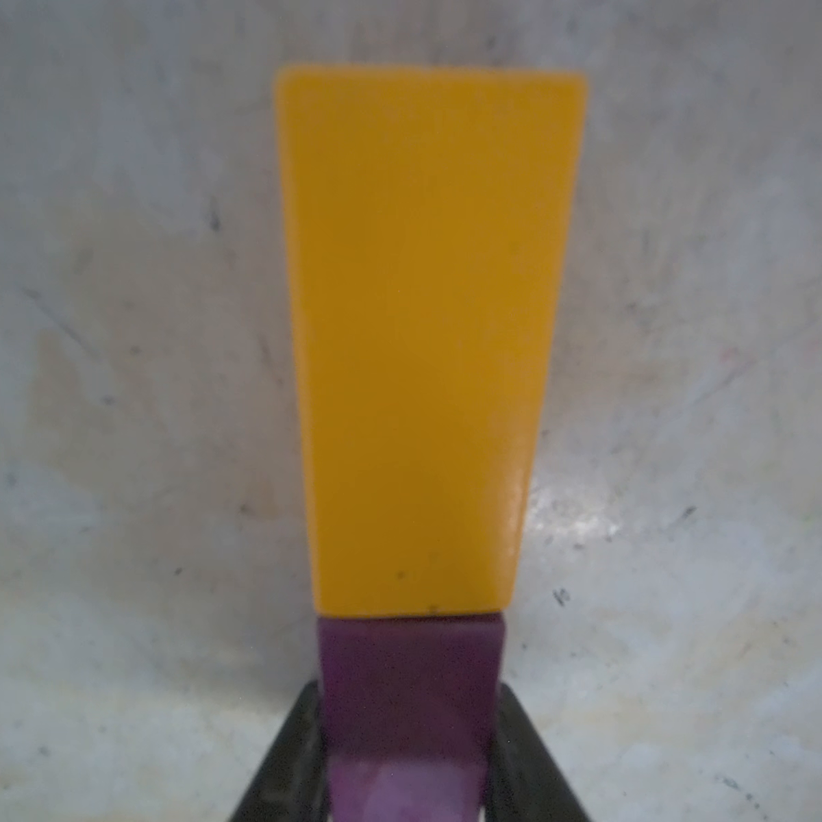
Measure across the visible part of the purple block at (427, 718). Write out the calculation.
Physical size: about 2.7 cm
Opposite edges: (323, 721), (494, 717)
Size in pixels = sqrt((494 - 323)^2 + (721 - 717)^2) = 171 px
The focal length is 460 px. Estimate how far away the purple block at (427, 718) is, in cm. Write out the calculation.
Distance from the camera = focal length * physical size / size in pixels = 460 * 2.7 / 171 = 7.3 cm
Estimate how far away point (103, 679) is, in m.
0.086
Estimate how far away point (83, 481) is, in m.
0.068
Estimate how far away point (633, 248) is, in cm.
5.9
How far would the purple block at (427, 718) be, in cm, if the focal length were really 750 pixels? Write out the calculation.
Distance from the camera = focal length * physical size / size in pixels = 750 * 2.7 / 171 = 11.8 cm
